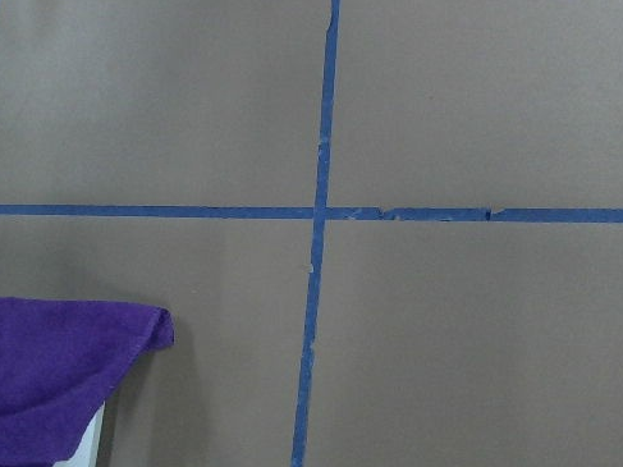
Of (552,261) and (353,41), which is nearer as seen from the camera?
(552,261)

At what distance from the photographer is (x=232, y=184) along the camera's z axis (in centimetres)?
50.5

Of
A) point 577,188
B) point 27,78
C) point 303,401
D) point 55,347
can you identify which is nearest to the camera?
point 577,188

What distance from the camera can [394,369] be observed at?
1.413 ft

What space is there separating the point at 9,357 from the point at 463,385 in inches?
14.64

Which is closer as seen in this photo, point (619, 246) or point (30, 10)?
point (619, 246)

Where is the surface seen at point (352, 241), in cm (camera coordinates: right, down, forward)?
(3.2, 0.6, 46.0)

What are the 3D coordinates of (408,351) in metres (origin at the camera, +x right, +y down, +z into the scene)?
(0.070, 0.084, 0.430)

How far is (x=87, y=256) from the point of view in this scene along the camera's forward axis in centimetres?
53.5

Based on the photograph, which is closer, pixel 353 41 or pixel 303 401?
pixel 303 401

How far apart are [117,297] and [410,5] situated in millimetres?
353

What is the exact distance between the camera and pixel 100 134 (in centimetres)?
56.1

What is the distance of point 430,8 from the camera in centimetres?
48.1

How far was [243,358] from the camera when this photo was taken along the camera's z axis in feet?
1.536

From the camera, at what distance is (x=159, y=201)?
525 millimetres

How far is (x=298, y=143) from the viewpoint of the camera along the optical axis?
0.493m

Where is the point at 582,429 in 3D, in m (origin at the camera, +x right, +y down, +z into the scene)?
(0.174, 0.125, 0.386)

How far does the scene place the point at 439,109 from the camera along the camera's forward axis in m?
0.460

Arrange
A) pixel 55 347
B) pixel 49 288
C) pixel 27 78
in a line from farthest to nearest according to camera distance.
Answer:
pixel 27 78 > pixel 49 288 > pixel 55 347

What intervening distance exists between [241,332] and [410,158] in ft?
0.628

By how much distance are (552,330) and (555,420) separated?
0.188ft

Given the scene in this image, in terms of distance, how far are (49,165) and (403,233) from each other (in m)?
0.355
